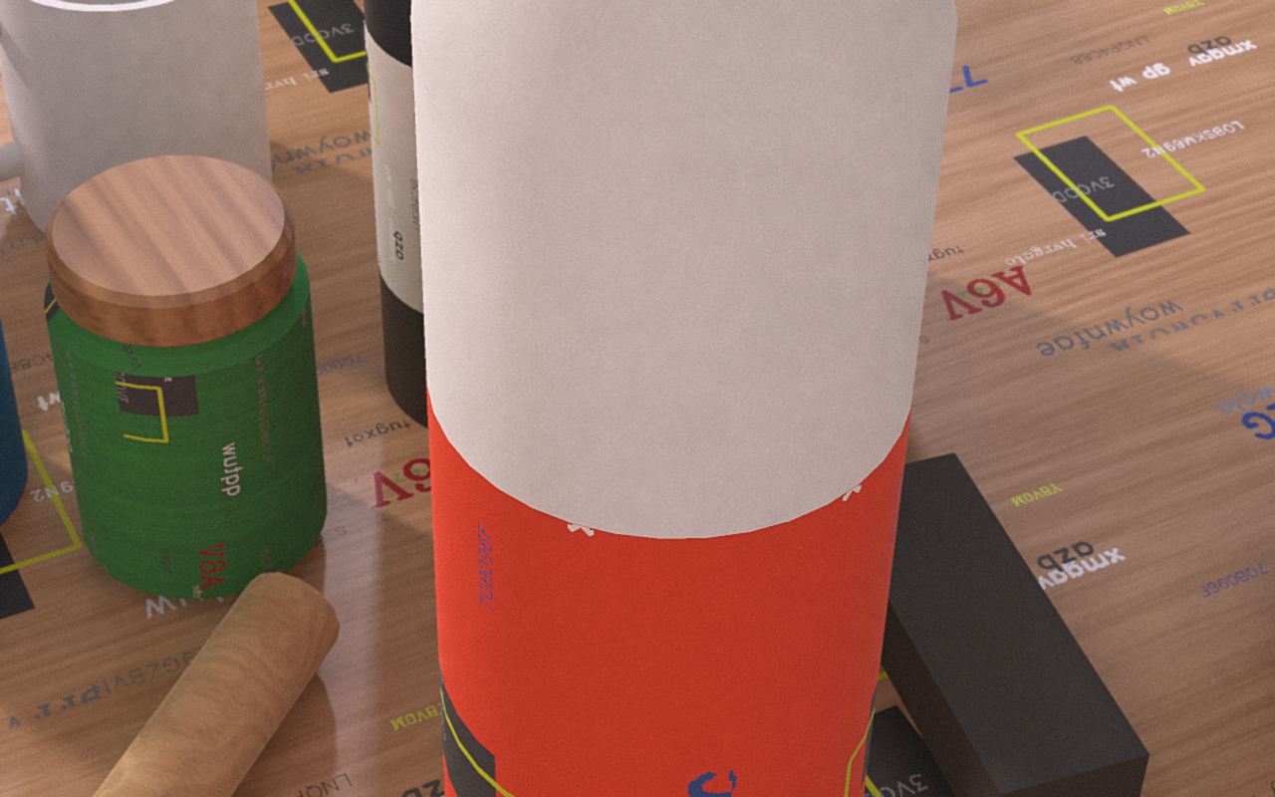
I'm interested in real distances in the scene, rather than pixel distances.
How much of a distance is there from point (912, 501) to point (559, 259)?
25.3 cm

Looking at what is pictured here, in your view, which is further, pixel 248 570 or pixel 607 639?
pixel 248 570

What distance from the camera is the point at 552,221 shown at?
393 millimetres

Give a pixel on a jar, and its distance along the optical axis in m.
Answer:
[186,375], 0.577 m

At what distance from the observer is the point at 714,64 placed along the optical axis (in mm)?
377

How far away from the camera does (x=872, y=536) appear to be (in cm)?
45.8

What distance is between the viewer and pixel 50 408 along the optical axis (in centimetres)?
68.4

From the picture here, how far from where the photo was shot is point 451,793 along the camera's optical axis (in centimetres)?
52.1

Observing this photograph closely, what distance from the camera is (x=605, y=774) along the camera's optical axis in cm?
47.3

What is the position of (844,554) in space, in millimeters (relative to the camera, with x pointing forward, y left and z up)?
(452, -36, -27)

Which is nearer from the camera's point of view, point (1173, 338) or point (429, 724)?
point (429, 724)

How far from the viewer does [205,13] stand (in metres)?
0.692

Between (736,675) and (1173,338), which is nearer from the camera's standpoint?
(736,675)

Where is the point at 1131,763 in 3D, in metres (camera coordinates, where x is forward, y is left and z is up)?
(0.572, -0.110, -0.082)

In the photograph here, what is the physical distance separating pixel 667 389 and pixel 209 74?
0.331m

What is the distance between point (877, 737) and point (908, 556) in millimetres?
45

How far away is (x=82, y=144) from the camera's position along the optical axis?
0.707 meters

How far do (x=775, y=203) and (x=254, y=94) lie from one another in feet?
1.212
